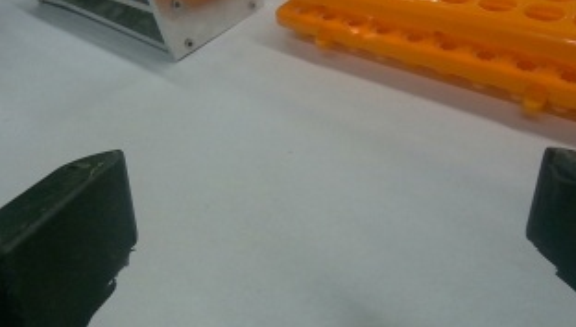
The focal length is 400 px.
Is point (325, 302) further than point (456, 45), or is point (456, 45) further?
point (456, 45)

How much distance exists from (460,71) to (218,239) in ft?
0.53

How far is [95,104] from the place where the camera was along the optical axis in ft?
0.94

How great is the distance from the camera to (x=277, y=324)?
6.16 inches

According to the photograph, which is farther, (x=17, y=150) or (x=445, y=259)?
(x=17, y=150)

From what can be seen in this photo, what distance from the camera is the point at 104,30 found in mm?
367

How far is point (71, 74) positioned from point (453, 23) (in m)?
0.28

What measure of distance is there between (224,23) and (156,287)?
225 mm

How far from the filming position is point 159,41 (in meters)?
0.31

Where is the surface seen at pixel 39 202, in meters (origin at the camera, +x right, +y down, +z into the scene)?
(-0.041, 0.006, 0.067)

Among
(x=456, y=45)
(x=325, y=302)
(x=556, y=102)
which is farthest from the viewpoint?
(x=456, y=45)

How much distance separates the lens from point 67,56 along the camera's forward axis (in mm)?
343

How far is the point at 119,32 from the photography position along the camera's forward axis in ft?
1.18

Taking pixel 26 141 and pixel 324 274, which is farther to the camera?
pixel 26 141

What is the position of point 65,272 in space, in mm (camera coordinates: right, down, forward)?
(-37, 18, 67)

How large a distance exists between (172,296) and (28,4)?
0.42 metres

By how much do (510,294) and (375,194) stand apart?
0.07 metres

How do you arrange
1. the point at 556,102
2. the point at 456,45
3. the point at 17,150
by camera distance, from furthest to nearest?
the point at 17,150 > the point at 456,45 > the point at 556,102

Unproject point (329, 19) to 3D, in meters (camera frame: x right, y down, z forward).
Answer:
(0.029, -0.100, 0.278)

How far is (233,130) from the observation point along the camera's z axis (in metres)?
0.24

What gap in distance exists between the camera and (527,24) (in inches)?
7.36

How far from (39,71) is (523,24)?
0.35m

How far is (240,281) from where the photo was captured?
0.17 metres
